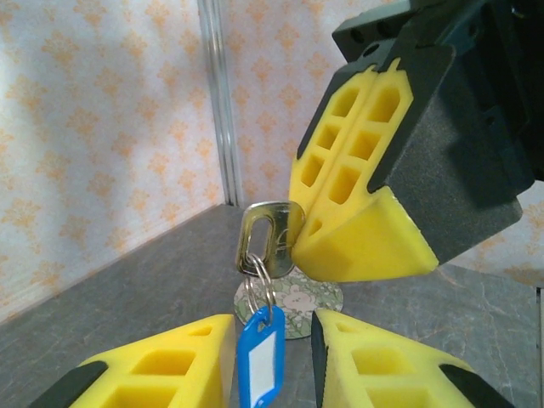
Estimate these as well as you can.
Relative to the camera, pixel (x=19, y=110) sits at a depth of 21.0 in.
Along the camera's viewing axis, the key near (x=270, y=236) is 4.0 in out.
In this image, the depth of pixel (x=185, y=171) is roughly 33.0 in.
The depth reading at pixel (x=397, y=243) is 3.5 in.
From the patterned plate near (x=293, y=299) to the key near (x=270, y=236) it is 18.8 in.
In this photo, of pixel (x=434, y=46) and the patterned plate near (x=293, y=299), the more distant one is the patterned plate near (x=293, y=299).
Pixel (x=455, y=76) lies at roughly 3.0 in from the camera.
